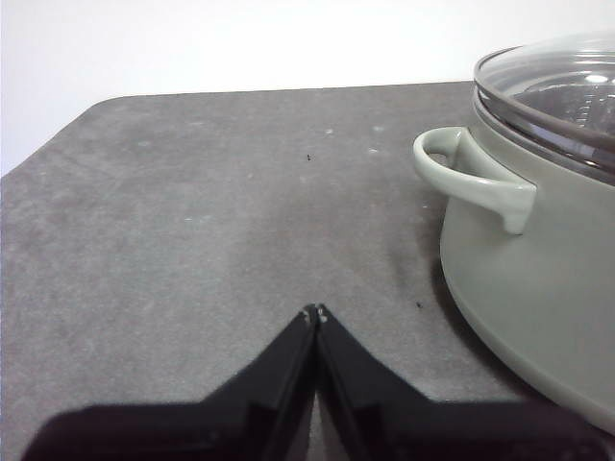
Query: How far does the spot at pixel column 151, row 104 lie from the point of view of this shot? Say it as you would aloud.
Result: Seventy-one centimetres
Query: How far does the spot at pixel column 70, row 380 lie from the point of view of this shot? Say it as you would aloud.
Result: Twenty-six centimetres
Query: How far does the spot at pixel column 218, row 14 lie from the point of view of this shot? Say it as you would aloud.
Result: Sixty-eight centimetres
